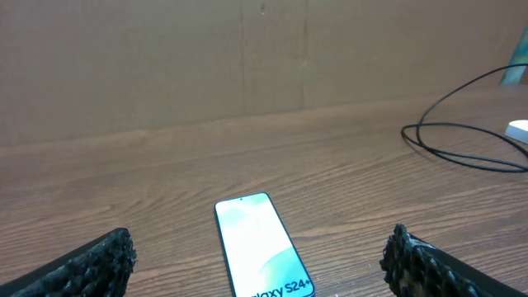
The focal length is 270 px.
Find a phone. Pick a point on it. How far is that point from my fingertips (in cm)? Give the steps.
Where the fingertips would meet: pixel (261, 244), depth ≈ 9.5 cm
Phone: pixel (268, 273), depth ≈ 26.6 cm
Forward = object depth − fingertip depth = 26.6 − 9.5 = 17.1 cm
Right of the fingertips ≈ 0.5 cm
Down from the fingertips ≈ 9.0 cm
Total distance = √(forward² + right² + down²) = √(17.1² + 0.5² + 9.0²) = 19.3 cm
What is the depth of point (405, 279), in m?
0.088
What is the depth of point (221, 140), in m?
0.529
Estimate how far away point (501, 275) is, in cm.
27.1
